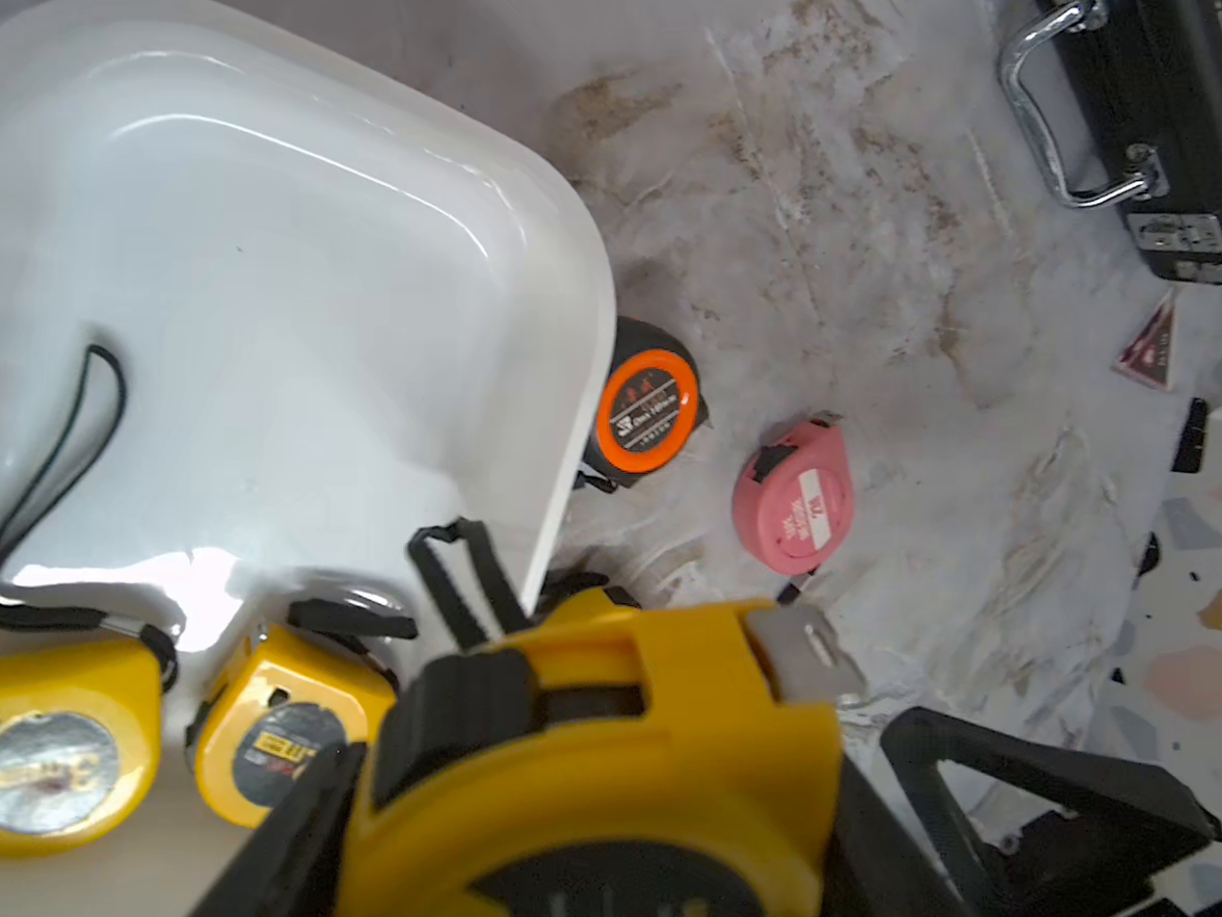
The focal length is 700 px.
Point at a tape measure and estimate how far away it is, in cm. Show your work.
Pixel: (648, 405)
Edges: (632, 484), (670, 334)
Apparent size = sqrt((670 - 632)^2 + (484 - 334)^2) = 155 px
Actual size: about 5.4 cm
Depth = focal length * actual size / apparent size = 700 * 5.4 / 155 = 24.4 cm
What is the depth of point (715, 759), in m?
0.065
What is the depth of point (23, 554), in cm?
21.2
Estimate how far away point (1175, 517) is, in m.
0.549
